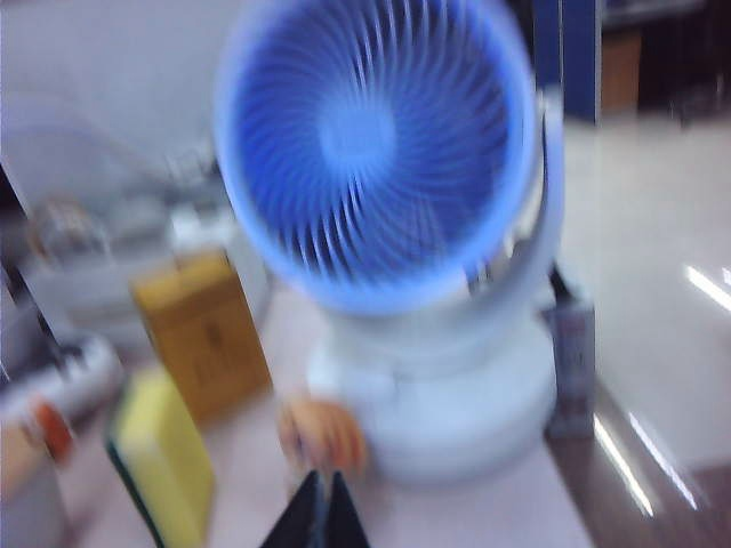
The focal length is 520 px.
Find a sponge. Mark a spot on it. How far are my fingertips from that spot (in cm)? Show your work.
Where the fingertips would meet: at (323, 474), depth ≈ 9.6 cm
Sponge: at (166, 457), depth ≈ 34.1 cm
Forward = object depth - fingertip depth = 34.1 - 9.6 = 24.5 cm
Right of the fingertips ≈ -12.6 cm
Down from the fingertips ≈ 8.4 cm
Total distance = √(forward² + right² + down²) = √(24.5² + (-12.6)² + 8.4²) = 28.8 cm
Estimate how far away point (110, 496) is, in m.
0.43
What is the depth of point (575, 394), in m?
0.42
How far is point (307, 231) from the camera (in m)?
0.34
